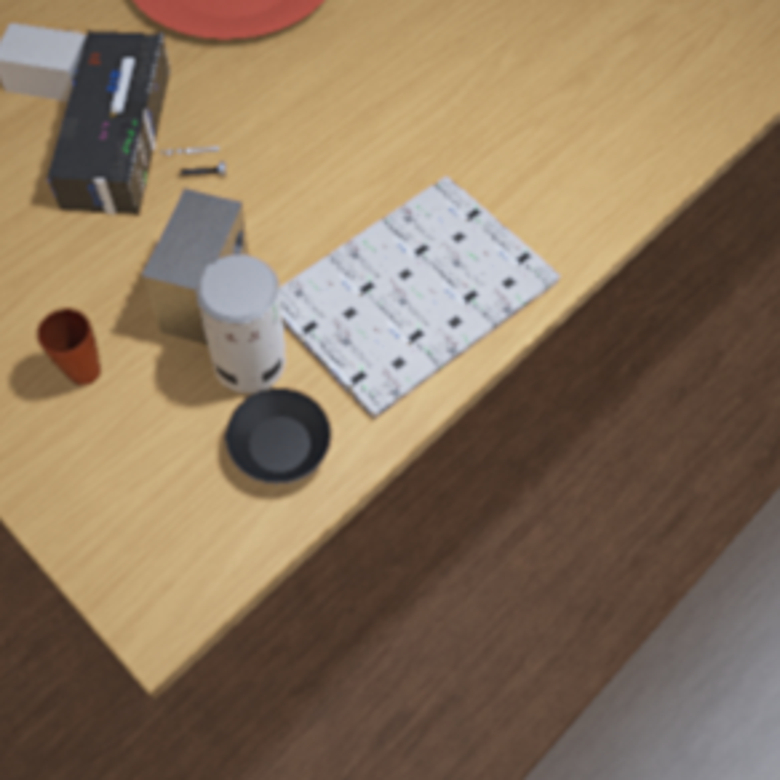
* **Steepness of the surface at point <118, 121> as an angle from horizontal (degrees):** 0
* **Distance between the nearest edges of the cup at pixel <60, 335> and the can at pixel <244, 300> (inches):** 3.8
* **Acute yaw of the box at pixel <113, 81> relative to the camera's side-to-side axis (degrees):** 87
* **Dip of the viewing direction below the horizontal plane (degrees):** 61
